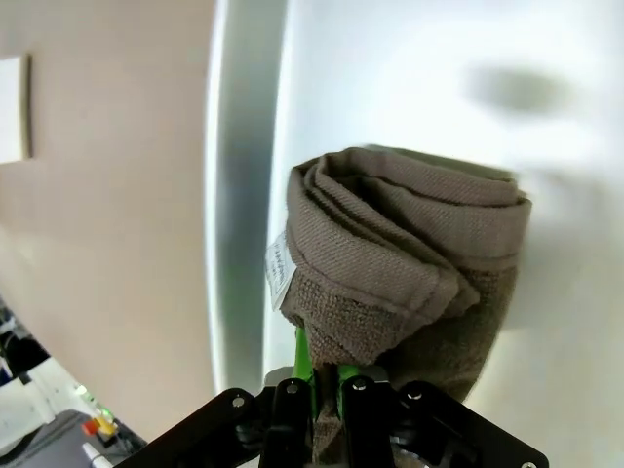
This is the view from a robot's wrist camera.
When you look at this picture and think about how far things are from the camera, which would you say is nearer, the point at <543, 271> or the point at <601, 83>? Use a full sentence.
Of the point at <543, 271> and the point at <601, 83>, the shallower in depth is the point at <601, 83>.
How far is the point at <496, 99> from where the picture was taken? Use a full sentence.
From where the picture was taken, the point at <496, 99> is about 10.3 cm away.
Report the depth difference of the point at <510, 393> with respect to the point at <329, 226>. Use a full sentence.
The depth of the point at <510, 393> exceeds that of the point at <329, 226> by 2.3 cm.
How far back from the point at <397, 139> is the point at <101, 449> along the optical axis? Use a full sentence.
The point at <101, 449> is farther from the camera than the point at <397, 139> by 62.2 cm.
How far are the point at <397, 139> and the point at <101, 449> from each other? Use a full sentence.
The distance separating the point at <397, 139> and the point at <101, 449> is roughly 107.4 cm.
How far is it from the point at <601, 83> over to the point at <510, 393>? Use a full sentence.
Between the point at <601, 83> and the point at <510, 393>, the distance is 13.1 cm.
